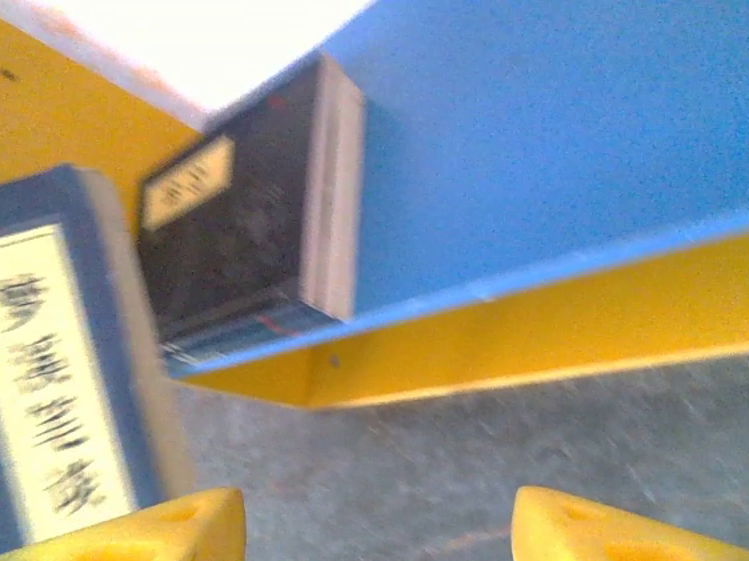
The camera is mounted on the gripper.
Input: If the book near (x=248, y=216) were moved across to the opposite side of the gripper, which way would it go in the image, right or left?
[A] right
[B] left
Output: A
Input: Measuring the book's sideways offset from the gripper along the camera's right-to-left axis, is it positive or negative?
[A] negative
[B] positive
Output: B
